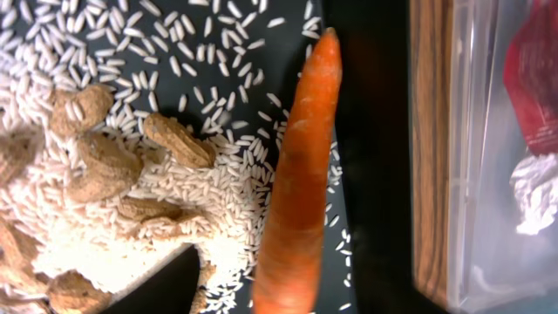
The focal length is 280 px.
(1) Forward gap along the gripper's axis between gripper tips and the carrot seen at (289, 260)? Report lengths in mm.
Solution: 14 millimetres
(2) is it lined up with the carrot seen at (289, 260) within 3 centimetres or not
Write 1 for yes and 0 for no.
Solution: 1
